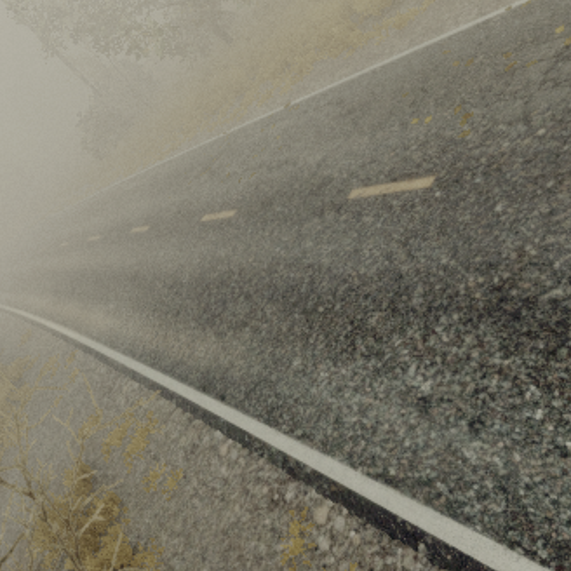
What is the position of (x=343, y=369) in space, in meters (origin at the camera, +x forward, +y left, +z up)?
(6.35, -0.58, -0.90)

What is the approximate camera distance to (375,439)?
18.1 ft

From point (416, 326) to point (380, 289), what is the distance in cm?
84

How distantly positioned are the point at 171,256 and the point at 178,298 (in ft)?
6.59

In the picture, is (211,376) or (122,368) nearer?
(211,376)

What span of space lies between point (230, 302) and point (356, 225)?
2502mm

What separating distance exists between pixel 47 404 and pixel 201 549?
27.3ft

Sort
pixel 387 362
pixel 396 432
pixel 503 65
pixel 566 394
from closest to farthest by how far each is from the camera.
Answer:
pixel 566 394 → pixel 396 432 → pixel 387 362 → pixel 503 65

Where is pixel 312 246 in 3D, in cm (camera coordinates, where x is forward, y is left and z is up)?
(834, -33, 59)

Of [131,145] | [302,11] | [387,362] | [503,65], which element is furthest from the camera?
[131,145]

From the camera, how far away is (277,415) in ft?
22.0

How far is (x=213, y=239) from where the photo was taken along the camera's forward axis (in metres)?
11.3

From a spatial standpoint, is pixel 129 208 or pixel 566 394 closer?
pixel 566 394

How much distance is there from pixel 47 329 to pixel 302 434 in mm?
13743

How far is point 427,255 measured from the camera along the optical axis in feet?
21.3

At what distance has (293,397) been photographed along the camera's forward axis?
669cm

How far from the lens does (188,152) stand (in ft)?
59.2

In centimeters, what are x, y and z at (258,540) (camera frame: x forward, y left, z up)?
(599, 33, -263)

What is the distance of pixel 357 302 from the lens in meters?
6.85

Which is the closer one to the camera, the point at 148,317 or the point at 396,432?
the point at 396,432

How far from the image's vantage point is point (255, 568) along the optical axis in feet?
19.0

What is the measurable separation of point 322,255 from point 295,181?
2.64 m

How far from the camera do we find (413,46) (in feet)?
35.4
